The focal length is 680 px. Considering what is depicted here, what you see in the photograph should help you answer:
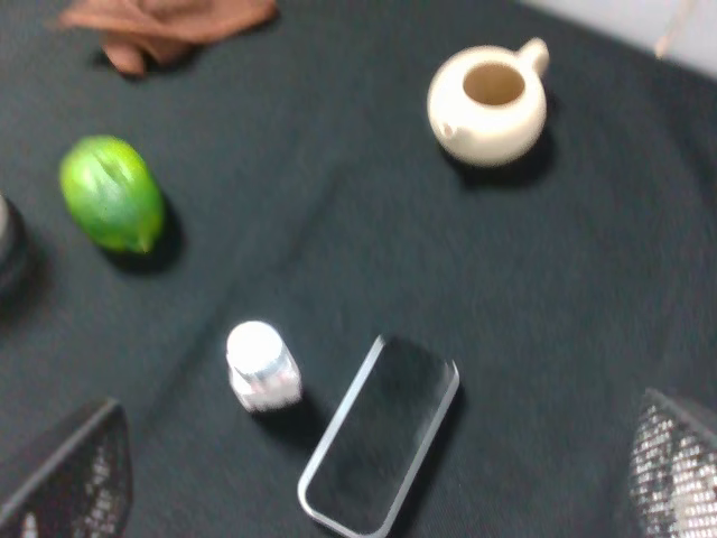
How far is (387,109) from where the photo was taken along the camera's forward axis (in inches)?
21.62

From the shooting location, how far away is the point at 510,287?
494 mm

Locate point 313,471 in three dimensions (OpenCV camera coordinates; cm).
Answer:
(-2.9, 12.3, 41.9)

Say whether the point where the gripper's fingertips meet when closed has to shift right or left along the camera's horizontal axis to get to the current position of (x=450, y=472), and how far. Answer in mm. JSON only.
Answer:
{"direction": "right", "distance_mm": 56}

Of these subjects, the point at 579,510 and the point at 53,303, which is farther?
the point at 53,303

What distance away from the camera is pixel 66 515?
91 mm

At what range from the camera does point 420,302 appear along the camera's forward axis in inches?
19.16

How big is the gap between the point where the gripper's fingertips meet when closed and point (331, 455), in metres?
0.310

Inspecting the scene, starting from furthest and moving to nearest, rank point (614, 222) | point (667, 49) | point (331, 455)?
1. point (667, 49)
2. point (614, 222)
3. point (331, 455)

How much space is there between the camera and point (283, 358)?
1.284 feet

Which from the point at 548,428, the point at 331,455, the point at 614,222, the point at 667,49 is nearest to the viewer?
the point at 331,455

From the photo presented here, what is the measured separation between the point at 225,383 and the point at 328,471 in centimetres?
9.6

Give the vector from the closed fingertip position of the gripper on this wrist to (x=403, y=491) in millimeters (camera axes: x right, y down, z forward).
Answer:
(23, 102, 289)

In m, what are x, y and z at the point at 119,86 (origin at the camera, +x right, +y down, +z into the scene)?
(-0.194, -0.147, 0.552)

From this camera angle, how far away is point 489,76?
0.507 metres

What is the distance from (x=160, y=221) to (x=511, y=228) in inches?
10.06

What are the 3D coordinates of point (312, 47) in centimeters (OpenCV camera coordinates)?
(-4.1, -18.5, 57.0)

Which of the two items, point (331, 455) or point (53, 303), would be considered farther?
point (53, 303)

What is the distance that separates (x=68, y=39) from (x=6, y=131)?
0.096 m

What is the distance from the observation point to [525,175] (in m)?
0.531

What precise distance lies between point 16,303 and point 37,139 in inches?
5.30

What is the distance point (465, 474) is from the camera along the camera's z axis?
1.450 feet

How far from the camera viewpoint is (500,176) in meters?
0.529

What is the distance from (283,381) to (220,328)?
0.307 feet

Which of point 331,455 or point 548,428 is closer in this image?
point 331,455

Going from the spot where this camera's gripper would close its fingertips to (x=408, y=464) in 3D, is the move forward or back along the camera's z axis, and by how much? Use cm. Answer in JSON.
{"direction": "forward", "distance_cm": 29.3}

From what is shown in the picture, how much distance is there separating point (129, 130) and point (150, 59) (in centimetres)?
6.8
